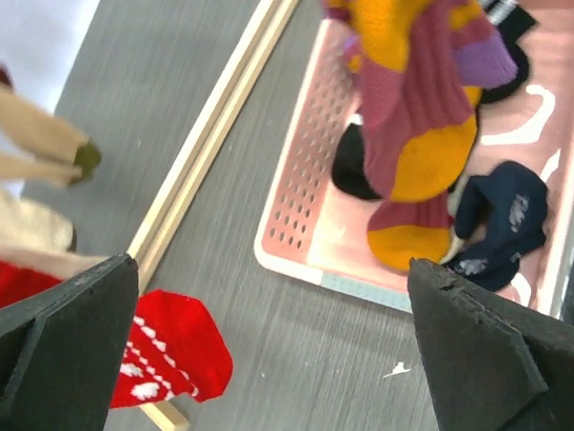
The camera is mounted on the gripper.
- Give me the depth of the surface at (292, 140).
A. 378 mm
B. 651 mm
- A.
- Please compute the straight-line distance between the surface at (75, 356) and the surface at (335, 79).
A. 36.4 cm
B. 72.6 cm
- A.
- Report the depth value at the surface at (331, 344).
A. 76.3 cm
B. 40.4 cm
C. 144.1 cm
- B.
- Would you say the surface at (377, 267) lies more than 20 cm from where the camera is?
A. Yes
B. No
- A.
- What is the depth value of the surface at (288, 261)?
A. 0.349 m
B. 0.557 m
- A.
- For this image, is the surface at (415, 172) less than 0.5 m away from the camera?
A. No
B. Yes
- B.
